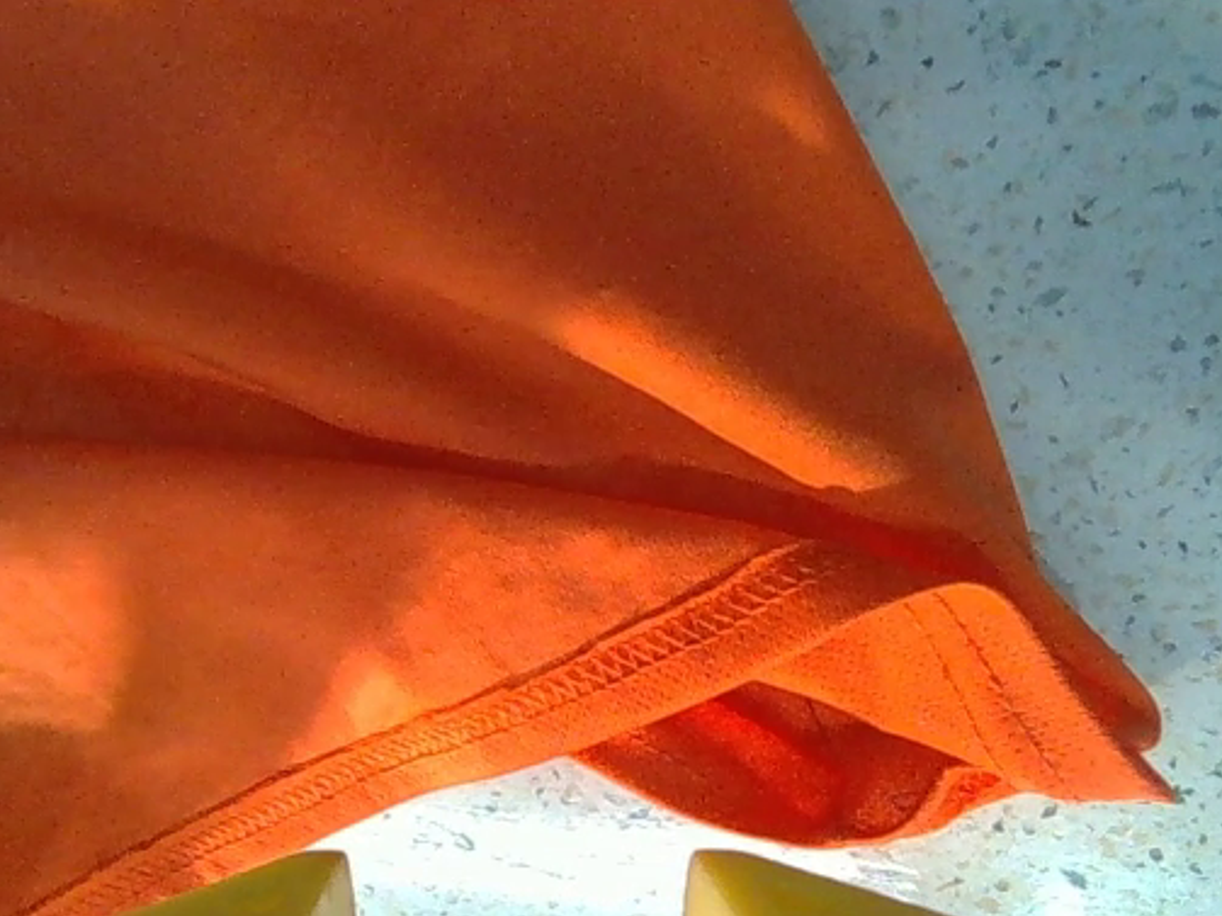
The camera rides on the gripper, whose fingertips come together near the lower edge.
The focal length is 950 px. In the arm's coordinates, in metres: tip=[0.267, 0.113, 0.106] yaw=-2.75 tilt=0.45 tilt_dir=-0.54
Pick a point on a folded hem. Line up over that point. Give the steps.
Folded hem: at (574, 686)
Going straight down, the gripper lands at: (635, 704)
Gap right in the picture ≈ -0.011 m
Gap up in the picture ≈ 0.001 m
Picture right, in the arm's axes = (cos(yaw), sin(yaw)) = (cos(-2.75), sin(-2.75)) = (-0.924, -0.382)
Picture up, in the arm's axes = (-sin(yaw), cos(yaw)) = (0.382, -0.924)
Move = gap right · picture right + gap up · picture up = -0.011 · (-0.924, -0.382) + 0.001 · (0.382, -0.924) = (0.011, 0.003) m
Goal = tip + move = (0.267, 0.113) + (0.011, 0.003) = (0.278, 0.116) m
Distance to move = √(0.011² + 0.003²) = 0.011 m
Already lined up (within 0.02 m)? 0.011 < 0.02, so yes
